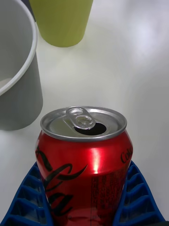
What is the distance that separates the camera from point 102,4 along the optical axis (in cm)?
55.5

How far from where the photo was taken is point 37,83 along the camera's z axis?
0.880 ft

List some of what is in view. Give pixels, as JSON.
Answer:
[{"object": "can", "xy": [83, 158]}]

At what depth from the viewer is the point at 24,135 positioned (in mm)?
364

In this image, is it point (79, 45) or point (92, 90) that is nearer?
point (92, 90)

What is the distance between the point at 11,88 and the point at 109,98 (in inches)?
12.04

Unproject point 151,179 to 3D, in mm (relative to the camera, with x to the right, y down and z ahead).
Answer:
(187, 179, 376)

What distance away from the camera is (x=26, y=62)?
169 mm

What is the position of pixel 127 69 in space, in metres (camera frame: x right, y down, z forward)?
(0.149, -0.152, 0.474)

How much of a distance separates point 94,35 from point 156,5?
345mm

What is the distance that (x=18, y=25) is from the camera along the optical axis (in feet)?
0.761

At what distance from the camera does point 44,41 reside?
0.462 meters

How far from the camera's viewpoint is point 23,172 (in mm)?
337

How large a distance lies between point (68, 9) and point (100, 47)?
0.596 feet

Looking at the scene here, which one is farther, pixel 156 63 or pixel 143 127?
pixel 156 63

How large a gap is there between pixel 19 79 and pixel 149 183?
1.316ft

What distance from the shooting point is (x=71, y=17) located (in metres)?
0.359

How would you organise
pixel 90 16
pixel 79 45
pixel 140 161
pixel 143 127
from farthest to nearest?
pixel 90 16
pixel 79 45
pixel 143 127
pixel 140 161
